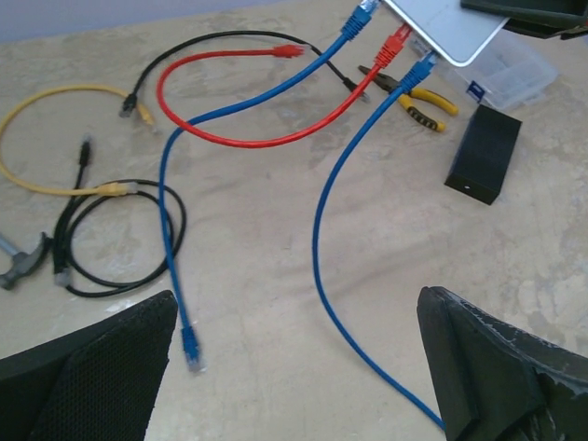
Would you need to slide right to line up with the hammer? Answer: No
